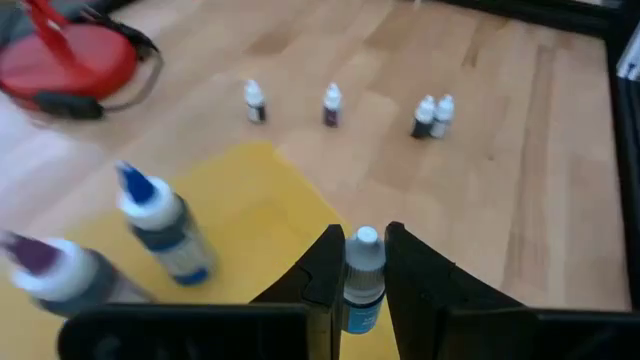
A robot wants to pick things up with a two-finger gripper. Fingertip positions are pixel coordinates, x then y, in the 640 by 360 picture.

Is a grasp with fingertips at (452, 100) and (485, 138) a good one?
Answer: No

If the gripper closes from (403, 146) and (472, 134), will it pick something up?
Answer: No

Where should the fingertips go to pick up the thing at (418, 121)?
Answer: [[401, 122], [456, 125]]

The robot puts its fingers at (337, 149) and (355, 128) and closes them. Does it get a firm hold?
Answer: No

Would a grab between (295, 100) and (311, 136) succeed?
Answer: No

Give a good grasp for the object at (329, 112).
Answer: [[313, 112], [349, 115]]

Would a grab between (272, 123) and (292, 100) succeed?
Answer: No

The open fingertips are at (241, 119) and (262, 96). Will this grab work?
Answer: Yes

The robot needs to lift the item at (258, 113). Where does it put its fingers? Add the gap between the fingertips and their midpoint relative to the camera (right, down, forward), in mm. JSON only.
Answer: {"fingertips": [[244, 103], [269, 115]], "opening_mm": 36, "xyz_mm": [-73, -82, 356]}

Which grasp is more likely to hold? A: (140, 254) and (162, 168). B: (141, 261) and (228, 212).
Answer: A

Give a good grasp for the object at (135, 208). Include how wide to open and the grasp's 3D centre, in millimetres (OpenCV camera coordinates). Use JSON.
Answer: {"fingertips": [[111, 234], [195, 188]], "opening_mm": 51, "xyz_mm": [-97, 15, 186]}

